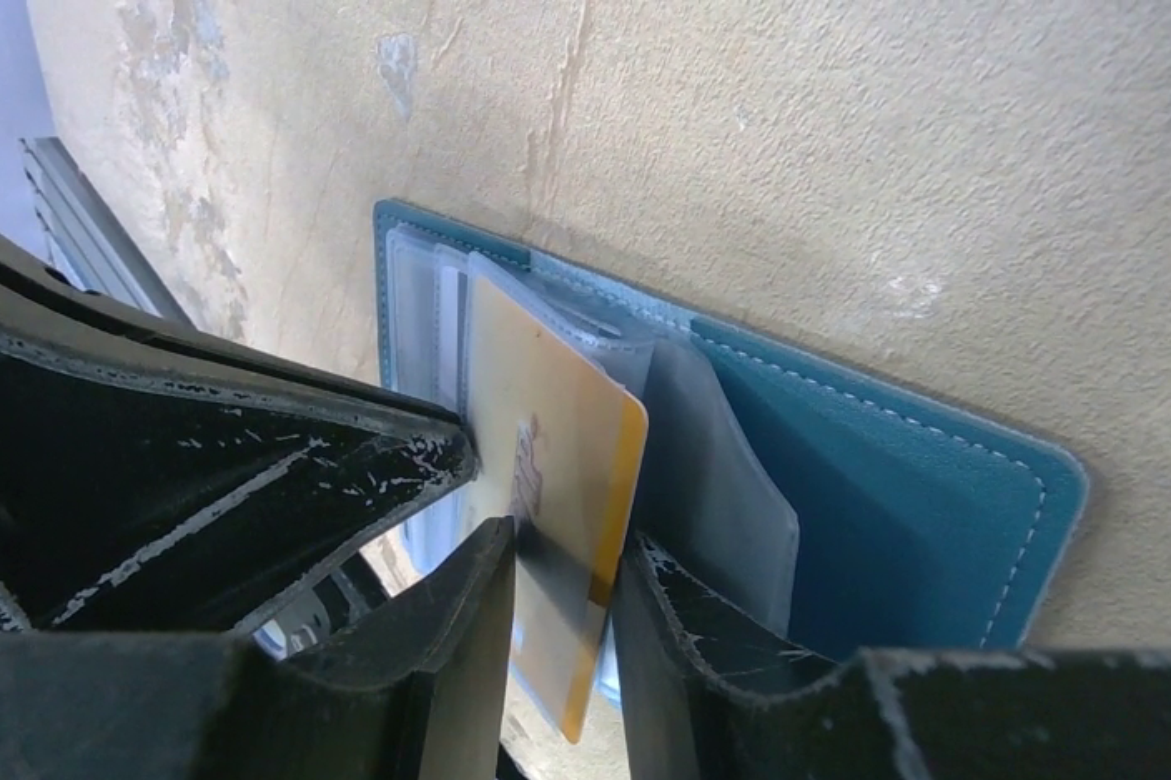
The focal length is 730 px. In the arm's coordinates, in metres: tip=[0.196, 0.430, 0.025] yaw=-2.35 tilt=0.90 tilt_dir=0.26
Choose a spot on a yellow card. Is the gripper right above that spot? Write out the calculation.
Yellow card: at (566, 448)
Where the gripper would land: (559, 537)
Offset right in the image ≈ 0.011 m
Offset up in the image ≈ 0.026 m
Image right, in the arm's axes = (cos(yaw), sin(yaw)) = (cos(-2.35), sin(-2.35)) = (-0.703, -0.711)
Image up, in the arm's axes = (-sin(yaw), cos(yaw)) = (0.711, -0.703)
Move = offset right × image right + offset up × image up = 0.011 × (-0.703, -0.711) + 0.026 × (0.711, -0.703) = (0.011, -0.026) m
New position = tip + move = (0.196, 0.430) + (0.011, -0.026) = (0.207, 0.404) m
Length of the move = √(0.011² + (-0.026)²) = 0.028 m
Lined up (within 0.02 m)? 0.028 ≥ 0.02, so no
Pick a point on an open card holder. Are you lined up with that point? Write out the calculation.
Open card holder: at (915, 498)
Where the gripper would land: (559, 537)
Offset right in the image ≈ 0.062 m
Offset up in the image ≈ 0.031 m
Image right, in the arm's axes = (cos(yaw), sin(yaw)) = (cos(-2.35), sin(-2.35)) = (-0.703, -0.711)
Image up, in the arm's axes = (-sin(yaw), cos(yaw)) = (0.711, -0.703)
Move = offset right × image right + offset up × image up = 0.062 × (-0.703, -0.711) + 0.031 × (0.711, -0.703) = (-0.022, -0.066) m
New position = tip + move = (0.196, 0.430) + (-0.022, -0.066) = (0.174, 0.364) m
Length of the move = √((-0.022)² + (-0.066)²) = 0.070 m
Lined up (within 0.02 m)? 0.070 ≥ 0.02, so no
